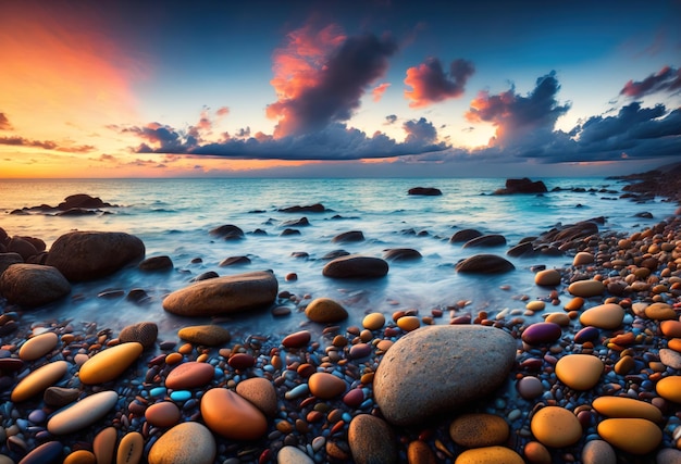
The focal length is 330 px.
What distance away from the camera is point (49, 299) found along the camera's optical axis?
4332mm

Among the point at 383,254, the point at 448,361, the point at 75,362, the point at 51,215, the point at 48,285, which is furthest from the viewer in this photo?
the point at 51,215

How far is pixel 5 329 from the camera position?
3.55 meters

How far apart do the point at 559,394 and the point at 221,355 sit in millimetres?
2618

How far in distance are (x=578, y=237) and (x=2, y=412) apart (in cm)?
941

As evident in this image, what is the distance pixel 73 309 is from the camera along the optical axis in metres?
4.26

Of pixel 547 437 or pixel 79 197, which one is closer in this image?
pixel 547 437

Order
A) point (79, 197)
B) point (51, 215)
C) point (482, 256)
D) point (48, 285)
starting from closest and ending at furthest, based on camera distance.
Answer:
point (48, 285)
point (482, 256)
point (51, 215)
point (79, 197)

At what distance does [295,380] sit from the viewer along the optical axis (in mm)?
2562

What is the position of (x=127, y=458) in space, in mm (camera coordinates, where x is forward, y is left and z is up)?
(1940, 1240, -1319)

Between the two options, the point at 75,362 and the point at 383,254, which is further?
the point at 383,254

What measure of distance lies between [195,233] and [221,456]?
10072 millimetres

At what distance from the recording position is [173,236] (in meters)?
10.6

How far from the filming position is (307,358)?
2.90 m

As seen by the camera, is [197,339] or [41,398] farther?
[197,339]

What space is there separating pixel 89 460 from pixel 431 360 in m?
2.19

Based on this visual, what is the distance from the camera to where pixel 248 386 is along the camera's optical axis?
242cm

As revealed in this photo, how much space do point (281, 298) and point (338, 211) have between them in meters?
14.5

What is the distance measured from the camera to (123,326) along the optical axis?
151 inches

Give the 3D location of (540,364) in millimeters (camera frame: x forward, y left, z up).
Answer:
(2502, -1500, -997)

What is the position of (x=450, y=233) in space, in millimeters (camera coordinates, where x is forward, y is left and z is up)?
(10398, -3449, -34)

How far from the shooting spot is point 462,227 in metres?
11.8

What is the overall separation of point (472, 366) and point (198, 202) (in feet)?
87.9
